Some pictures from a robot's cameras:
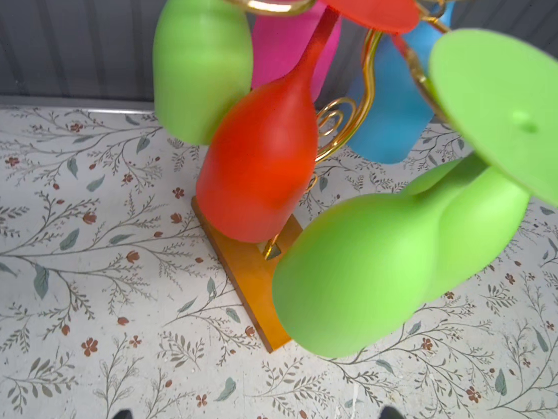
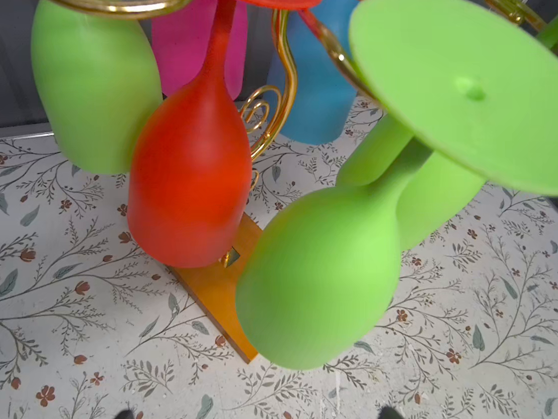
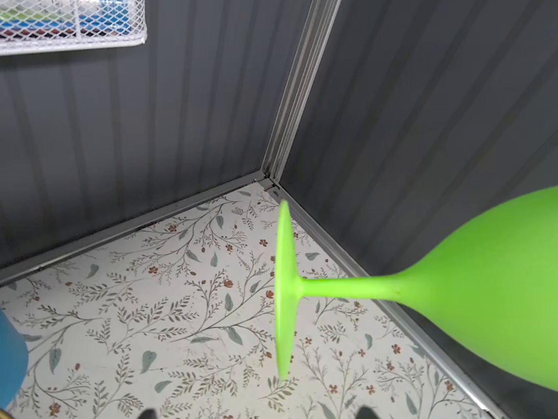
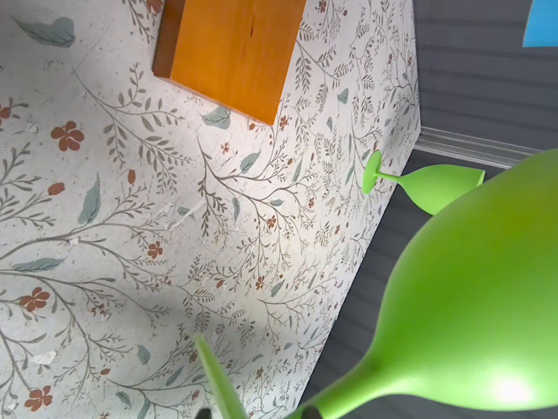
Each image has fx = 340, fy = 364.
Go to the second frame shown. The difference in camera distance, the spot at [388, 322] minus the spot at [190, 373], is 9.5 centimetres.
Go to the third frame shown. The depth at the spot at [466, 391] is 56.8 centimetres.
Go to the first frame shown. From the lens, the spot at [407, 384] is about 41.3 centimetres away.
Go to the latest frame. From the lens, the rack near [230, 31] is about 23.8 centimetres away.
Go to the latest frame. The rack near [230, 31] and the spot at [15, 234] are 18.0 centimetres apart.
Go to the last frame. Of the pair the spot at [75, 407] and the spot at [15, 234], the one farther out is the spot at [75, 407].
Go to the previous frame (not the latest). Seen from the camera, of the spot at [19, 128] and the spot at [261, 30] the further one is the spot at [261, 30].
